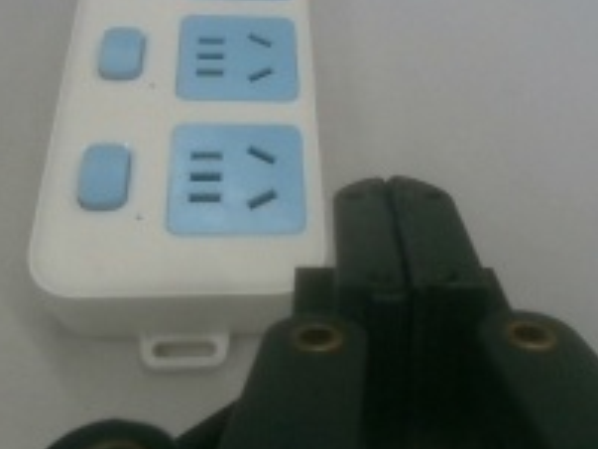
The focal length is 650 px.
**Question:** Next: the power strip at 182,84 or point 388,129, which is closer to the camera? Tell me briefly.
**Answer:** Going with the power strip at 182,84.

**Question:** Next: point 144,13 or point 162,414, which is closer to the camera? Tell me briefly.
**Answer:** Going with point 162,414.

**Question:** Next: point 263,81 or point 474,93, which is closer to the camera? Tell me briefly.
**Answer:** Going with point 263,81.

**Question:** The power strip at 182,84 from point 188,367, distance? Tell me briefly.
**Answer:** Looks like 0.077 m.

**Question:** Tell me the distance from the camera to point 188,367. Tell me briefly.
**Answer:** 0.168 m, roughly.

**Question:** Checking: how far is point 313,176 from my camera right now? Tell me briefly.
**Answer:** Looks like 0.169 m.

